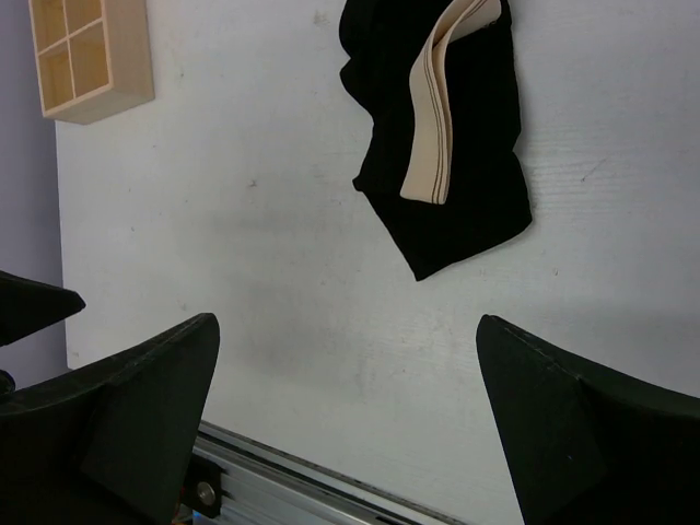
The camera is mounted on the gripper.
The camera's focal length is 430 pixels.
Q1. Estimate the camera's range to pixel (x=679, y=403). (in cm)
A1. 7.0 cm.

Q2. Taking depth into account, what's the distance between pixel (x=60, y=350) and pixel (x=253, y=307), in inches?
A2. 18.3 in.

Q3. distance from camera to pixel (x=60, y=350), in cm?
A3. 72.0 cm.

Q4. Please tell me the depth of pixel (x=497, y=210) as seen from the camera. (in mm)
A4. 323 mm.

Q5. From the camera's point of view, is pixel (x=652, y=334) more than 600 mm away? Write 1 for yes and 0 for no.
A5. 0

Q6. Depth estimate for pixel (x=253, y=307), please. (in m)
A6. 0.474 m.

